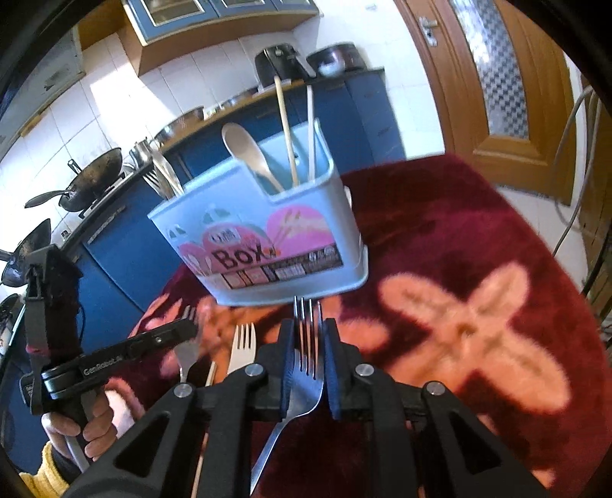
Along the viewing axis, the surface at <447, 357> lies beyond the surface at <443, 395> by 0.064 m.
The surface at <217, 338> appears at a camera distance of 0.230 m.
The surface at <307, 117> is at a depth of 0.809 m.
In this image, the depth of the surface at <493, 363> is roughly 0.104 m.
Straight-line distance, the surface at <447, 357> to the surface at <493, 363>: 0.034 m.
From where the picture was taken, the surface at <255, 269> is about 0.215 m away.
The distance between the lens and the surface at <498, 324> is 0.123 m.
